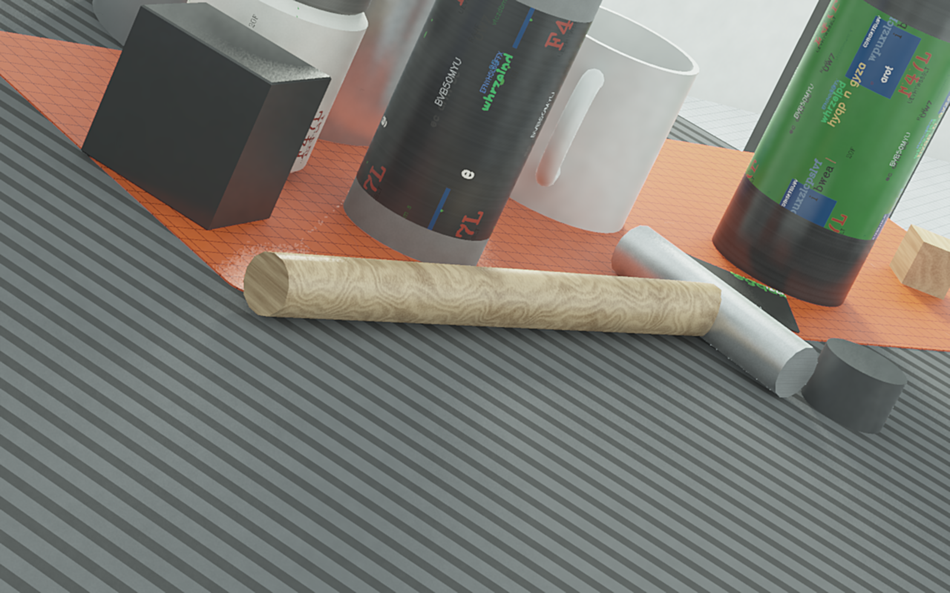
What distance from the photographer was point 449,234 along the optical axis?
118.8 centimetres

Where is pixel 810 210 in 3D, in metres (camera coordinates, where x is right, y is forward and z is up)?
(0.168, 1.376, 0.043)

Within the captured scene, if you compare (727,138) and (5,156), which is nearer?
(5,156)

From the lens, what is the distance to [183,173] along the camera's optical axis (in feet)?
3.641

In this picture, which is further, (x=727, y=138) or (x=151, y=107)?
(x=727, y=138)

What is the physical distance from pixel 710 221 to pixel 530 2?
0.332 m

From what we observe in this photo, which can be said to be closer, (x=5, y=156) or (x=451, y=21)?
(x=5, y=156)

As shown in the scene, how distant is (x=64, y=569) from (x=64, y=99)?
0.417 m

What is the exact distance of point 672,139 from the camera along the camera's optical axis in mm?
1583

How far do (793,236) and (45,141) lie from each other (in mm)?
423

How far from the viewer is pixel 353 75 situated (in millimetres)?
1277

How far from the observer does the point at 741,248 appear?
1395 millimetres

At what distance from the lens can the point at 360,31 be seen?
3.901 feet

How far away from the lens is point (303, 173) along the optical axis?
1230 millimetres

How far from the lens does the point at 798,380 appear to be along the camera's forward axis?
48.70 inches

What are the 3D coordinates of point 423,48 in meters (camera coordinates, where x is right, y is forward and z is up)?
(-0.022, 1.178, 0.107)

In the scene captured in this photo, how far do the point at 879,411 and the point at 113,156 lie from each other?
368 millimetres
